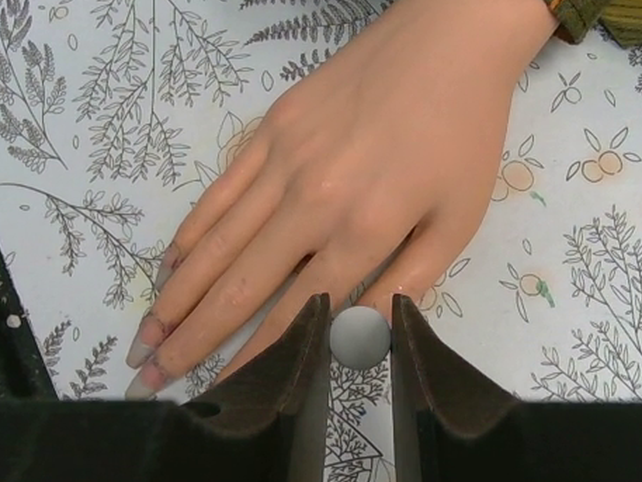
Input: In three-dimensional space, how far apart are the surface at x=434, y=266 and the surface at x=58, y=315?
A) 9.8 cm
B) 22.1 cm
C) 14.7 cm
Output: C
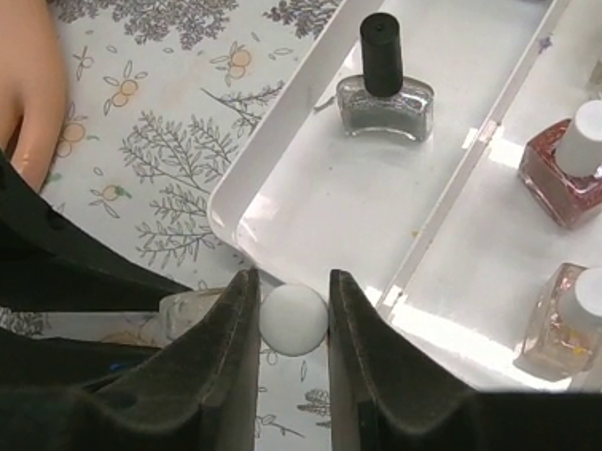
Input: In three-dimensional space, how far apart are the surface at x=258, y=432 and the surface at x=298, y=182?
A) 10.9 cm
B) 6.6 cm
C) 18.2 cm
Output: A
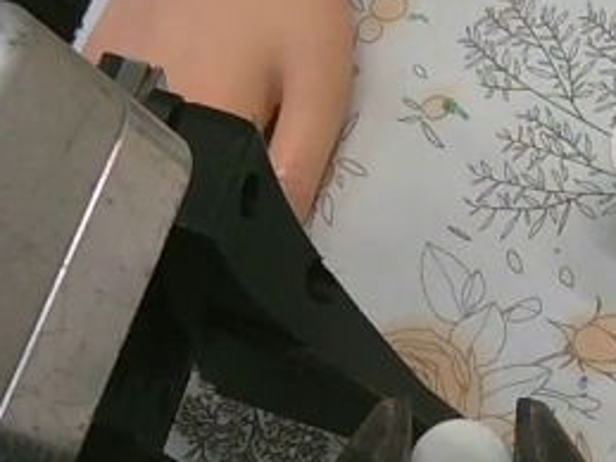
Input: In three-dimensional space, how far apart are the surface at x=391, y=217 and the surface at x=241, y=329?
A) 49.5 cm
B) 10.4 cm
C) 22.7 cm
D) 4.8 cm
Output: B
